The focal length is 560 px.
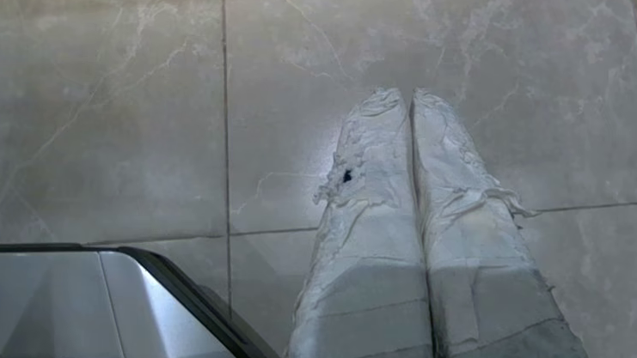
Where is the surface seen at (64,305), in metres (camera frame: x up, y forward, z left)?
(-0.105, 0.488, 0.212)

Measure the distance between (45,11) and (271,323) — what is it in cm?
54.6

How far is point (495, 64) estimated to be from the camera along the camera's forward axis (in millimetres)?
727

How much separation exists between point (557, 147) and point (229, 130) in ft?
1.42

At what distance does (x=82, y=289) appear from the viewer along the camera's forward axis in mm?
488

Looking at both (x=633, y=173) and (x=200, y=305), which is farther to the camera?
(x=633, y=173)

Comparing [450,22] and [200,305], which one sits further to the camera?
[450,22]

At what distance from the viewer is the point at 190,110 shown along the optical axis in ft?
2.50

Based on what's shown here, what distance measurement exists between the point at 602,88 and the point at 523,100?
107 millimetres

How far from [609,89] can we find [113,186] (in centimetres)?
67.1

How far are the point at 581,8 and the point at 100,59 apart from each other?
67.3 cm

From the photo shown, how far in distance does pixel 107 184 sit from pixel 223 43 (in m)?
0.24

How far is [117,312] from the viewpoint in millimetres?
482

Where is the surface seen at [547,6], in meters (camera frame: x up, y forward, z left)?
(0.239, 0.732, -0.316)

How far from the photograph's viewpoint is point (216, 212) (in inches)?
28.99

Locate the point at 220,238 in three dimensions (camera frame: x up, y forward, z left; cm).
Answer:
(-7.4, 73.1, 12.5)

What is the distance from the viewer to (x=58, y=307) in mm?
488

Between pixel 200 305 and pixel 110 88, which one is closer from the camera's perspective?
pixel 200 305

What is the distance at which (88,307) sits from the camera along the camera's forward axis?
48.6 centimetres

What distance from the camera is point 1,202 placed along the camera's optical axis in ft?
2.53

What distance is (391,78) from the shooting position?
0.74 metres
